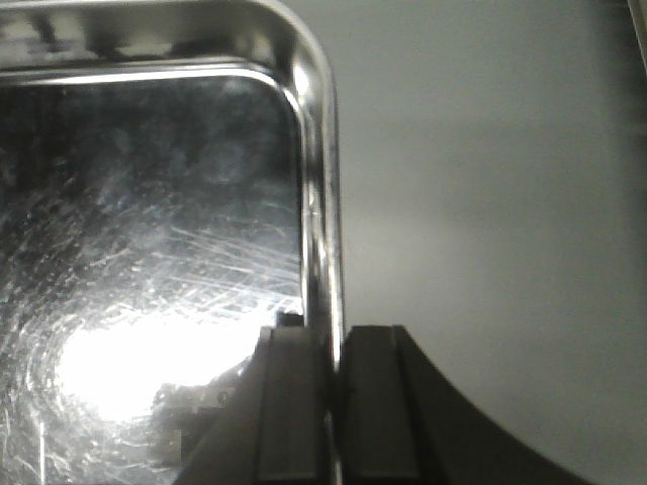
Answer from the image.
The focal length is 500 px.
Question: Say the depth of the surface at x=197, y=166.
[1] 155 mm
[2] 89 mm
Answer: [1] 155 mm

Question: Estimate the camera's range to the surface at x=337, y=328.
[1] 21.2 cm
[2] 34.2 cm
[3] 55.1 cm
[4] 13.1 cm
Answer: [4] 13.1 cm

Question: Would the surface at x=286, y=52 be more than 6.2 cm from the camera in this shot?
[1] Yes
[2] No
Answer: [1] Yes

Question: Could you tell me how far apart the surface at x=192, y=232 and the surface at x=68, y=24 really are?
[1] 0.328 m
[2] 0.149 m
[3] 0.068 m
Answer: [3] 0.068 m

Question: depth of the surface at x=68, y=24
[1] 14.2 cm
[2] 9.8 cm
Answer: [1] 14.2 cm

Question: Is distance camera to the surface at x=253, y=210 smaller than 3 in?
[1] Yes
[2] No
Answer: [2] No

